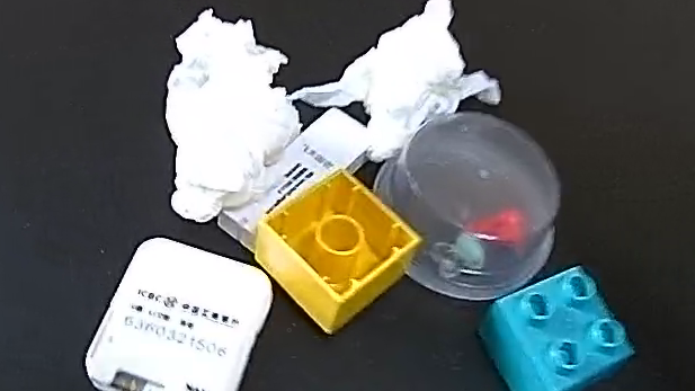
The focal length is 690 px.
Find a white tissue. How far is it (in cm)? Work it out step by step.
Position in the image: (229, 122)
Opposite edges: (165, 118), (295, 110)
Apparent span = √((295 − 165)² + (118 − 110)²) = 130 px
True span ≈ 3.8 cm
Distance from the camera = focal length × true span ÷ apparent span = 690 × 3.8 ÷ 130 = 20.2 cm
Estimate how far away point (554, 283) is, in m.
0.188
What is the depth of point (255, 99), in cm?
19.0
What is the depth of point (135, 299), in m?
0.183
